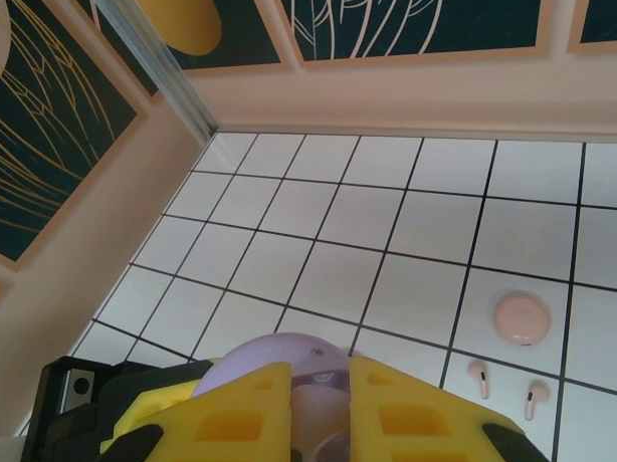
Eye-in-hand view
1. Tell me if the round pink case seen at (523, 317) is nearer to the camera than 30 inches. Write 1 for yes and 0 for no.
1
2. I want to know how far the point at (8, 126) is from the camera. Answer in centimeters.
about 53.7 centimeters
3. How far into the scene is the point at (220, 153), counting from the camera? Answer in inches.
about 28.9 inches
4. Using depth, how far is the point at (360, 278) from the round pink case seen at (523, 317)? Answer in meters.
about 0.180 meters
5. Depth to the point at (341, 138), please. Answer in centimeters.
about 64.4 centimeters
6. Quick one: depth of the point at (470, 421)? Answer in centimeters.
about 6.3 centimeters
